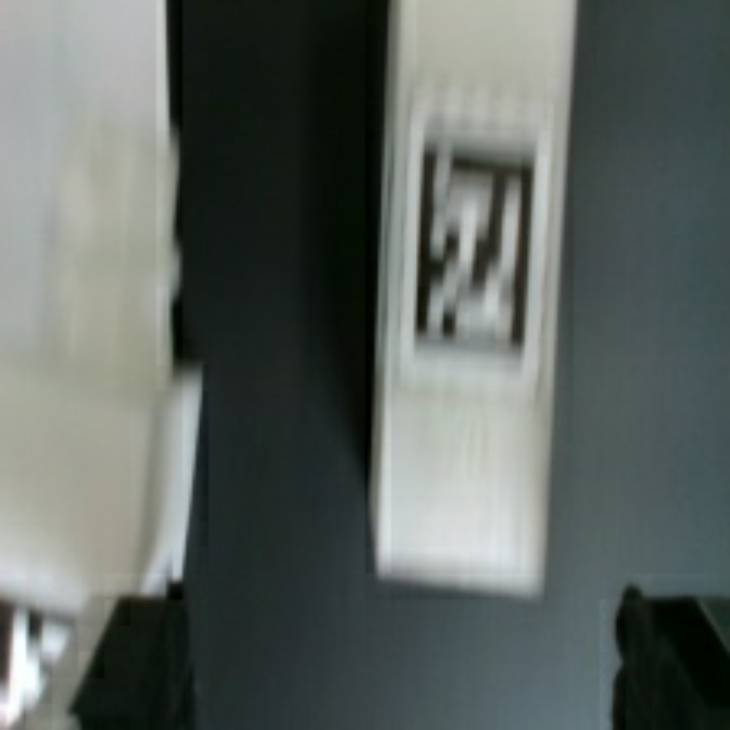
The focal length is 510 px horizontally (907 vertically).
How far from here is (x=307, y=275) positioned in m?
0.119

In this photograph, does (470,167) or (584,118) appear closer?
(470,167)

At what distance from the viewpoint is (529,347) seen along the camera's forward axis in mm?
93

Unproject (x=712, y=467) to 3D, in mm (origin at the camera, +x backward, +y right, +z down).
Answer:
(-129, 85, 15)

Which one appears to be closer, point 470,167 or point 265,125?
point 470,167

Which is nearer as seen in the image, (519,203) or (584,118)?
(519,203)

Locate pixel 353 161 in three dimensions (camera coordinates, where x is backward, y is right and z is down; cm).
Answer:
(-11.8, -0.4, -2.6)

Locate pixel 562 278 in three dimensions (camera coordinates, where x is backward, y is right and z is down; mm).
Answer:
(-123, 46, -11)

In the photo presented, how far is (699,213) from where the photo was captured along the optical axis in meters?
0.124

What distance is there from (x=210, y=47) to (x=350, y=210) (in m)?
0.037

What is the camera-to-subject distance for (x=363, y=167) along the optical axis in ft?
0.389

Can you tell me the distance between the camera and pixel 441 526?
0.308 feet

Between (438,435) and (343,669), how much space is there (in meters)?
0.051

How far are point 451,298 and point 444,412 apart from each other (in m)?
0.012

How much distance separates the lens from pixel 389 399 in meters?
0.092

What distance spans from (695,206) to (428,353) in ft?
0.254

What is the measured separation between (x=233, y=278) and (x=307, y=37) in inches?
1.38

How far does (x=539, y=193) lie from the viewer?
3.57 inches

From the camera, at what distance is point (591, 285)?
123mm

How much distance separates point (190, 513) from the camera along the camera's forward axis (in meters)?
0.120

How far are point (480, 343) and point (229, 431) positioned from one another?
0.198ft
